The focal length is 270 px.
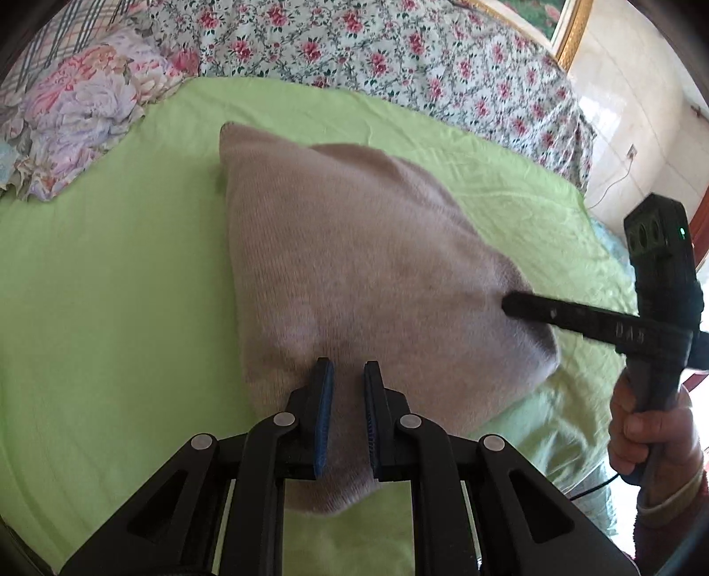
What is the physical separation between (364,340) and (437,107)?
65.7 centimetres

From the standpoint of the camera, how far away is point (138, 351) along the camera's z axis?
126 mm

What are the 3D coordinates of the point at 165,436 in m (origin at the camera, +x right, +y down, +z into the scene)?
(-0.097, 0.073, 0.105)

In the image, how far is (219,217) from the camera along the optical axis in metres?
0.21

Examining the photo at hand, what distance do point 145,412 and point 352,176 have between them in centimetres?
21.6

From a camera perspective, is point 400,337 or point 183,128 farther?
point 183,128

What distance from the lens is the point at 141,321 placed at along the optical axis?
0.14 m

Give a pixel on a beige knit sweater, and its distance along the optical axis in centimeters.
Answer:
(355, 244), 15.5 centimeters

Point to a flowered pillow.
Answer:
(80,111)

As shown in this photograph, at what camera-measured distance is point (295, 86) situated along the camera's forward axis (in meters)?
0.43

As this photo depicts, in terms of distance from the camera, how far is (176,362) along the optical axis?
13.2 centimetres

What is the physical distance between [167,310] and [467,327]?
18.9 cm

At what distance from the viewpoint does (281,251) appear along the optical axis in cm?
14.0

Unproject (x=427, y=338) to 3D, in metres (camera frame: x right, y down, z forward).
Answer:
(0.041, 0.022, 0.141)

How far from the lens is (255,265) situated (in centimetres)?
13.5

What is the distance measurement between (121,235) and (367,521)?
0.904ft

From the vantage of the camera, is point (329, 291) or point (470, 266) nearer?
point (329, 291)

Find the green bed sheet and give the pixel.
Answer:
(111, 288)

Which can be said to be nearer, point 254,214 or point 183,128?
point 254,214

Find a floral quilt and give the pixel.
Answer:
(399, 53)

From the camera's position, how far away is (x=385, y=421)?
0.256ft
